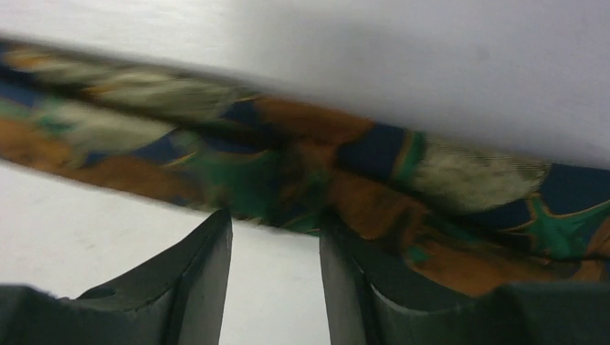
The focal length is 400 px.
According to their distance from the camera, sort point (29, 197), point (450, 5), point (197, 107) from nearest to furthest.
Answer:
point (450, 5) < point (197, 107) < point (29, 197)

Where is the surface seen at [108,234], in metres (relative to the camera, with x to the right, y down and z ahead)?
(-0.093, 0.029, 0.182)

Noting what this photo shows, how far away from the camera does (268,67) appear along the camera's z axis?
0.110 metres

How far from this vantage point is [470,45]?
101mm

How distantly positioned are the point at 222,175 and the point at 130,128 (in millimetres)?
32

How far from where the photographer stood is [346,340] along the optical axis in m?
0.088

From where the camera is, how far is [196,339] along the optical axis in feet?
0.277

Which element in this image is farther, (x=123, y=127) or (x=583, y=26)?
(x=123, y=127)

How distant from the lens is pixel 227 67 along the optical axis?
0.112 metres

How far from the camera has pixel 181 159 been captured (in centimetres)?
12.6

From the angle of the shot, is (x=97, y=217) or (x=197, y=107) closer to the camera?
(x=197, y=107)

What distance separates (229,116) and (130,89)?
30mm

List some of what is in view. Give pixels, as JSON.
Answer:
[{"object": "tie", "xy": [309, 161]}]

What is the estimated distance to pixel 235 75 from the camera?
113mm

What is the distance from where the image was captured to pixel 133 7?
10.0 cm

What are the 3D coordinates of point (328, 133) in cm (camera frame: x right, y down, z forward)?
(0.7, -1.2, 11.9)

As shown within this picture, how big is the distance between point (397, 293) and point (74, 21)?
4.23 inches

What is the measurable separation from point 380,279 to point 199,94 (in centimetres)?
7.2
